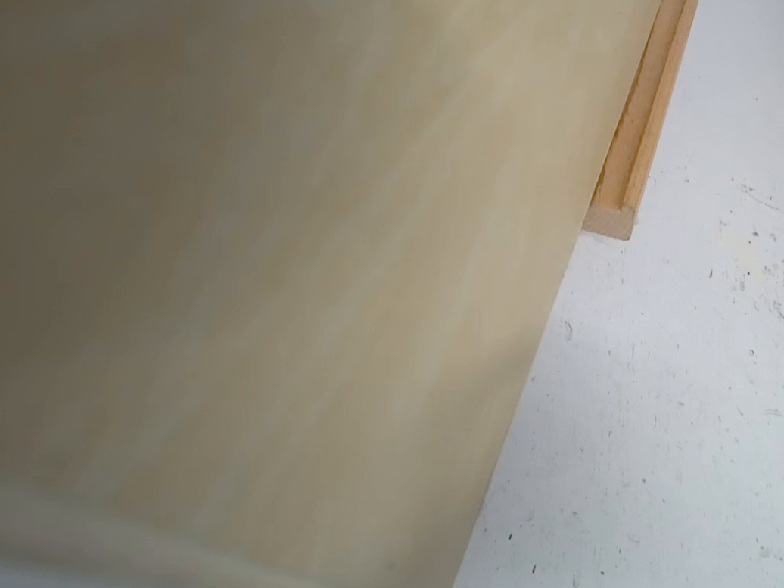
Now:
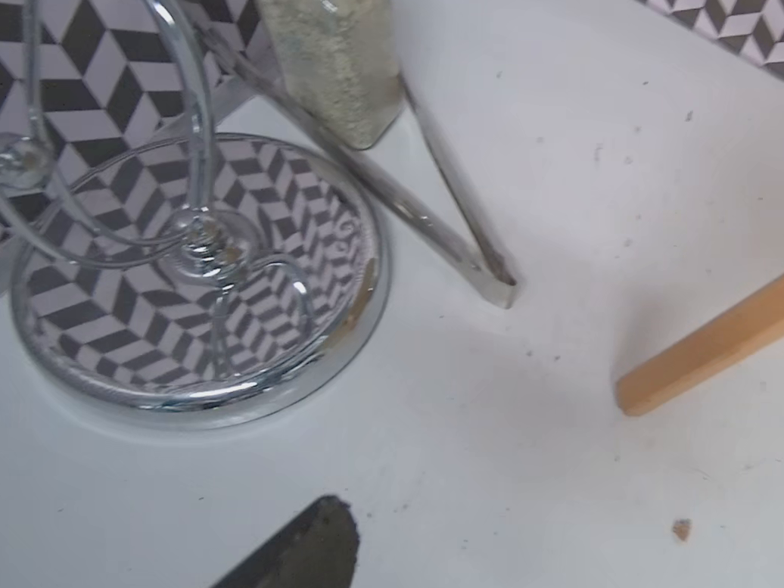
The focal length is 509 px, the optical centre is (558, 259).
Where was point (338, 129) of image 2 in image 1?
out of view
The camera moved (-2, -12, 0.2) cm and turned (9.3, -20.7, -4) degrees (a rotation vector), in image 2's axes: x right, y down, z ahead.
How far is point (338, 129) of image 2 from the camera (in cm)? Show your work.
In image 1: out of view, so can't triangulate
Depth by eye: about 33.2 cm
